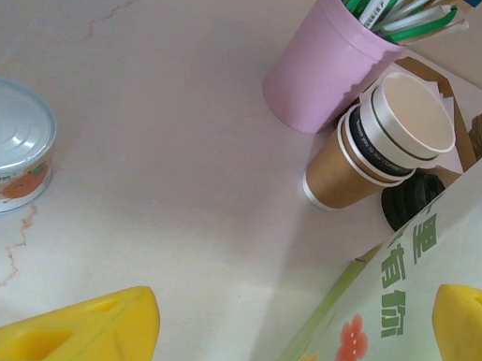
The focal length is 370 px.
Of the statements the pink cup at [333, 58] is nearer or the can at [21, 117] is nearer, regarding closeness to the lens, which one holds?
the can is nearer
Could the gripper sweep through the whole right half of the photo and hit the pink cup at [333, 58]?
yes
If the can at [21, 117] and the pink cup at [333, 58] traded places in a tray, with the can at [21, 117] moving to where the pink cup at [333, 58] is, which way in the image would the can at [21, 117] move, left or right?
right
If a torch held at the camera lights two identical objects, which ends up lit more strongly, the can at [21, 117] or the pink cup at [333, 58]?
the can
